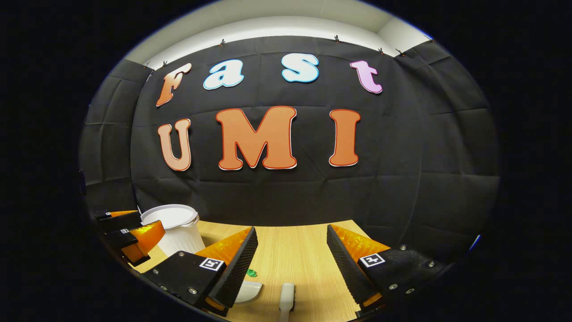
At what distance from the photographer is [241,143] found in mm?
593

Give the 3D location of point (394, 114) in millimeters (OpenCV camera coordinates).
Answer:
(599, -319, 585)

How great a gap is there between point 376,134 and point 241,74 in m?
0.742

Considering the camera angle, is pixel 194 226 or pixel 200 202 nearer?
pixel 194 226

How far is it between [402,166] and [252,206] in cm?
86.1

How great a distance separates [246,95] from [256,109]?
0.318ft

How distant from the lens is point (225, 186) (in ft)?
2.106

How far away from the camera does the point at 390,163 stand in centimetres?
62.9

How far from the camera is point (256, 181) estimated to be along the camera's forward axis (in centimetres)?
63.9

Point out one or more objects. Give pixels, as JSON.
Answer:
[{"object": "broom", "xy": [287, 297]}]

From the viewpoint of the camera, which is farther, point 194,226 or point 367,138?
point 367,138

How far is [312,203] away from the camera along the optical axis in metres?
0.672

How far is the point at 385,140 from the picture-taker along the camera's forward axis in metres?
0.614

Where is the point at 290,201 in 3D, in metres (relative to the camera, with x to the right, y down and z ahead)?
(0.016, 0.199, 0.665)

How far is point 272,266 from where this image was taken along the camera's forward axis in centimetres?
39.6

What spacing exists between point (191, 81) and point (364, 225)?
1.355 metres

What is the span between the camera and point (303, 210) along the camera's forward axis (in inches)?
26.76
